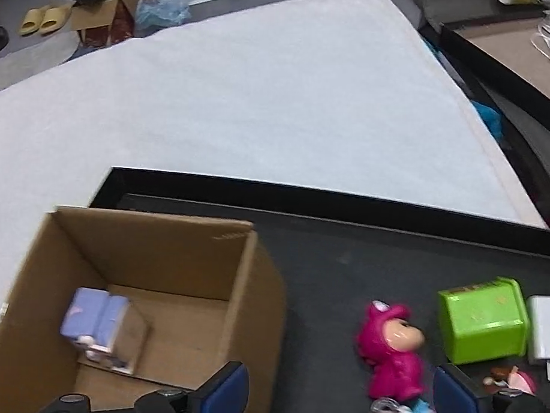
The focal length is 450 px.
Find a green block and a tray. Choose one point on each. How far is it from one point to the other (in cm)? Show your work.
Green block: pixel (486, 326), depth ≈ 26.7 cm
Tray: pixel (327, 251), depth ≈ 34.9 cm
Gap in the image plane ≈ 11.2 cm
Depth gap = 34.9 − 26.7 = 8.2 cm
Straight-line distance = √(gap in the image plane² + depth gap²) = √(11.2² + 8.2²) = 13.9 cm
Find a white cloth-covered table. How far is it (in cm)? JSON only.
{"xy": [207, 107], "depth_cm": 44.7}
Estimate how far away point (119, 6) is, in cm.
115.9
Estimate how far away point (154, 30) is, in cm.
120.9
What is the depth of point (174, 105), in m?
0.451
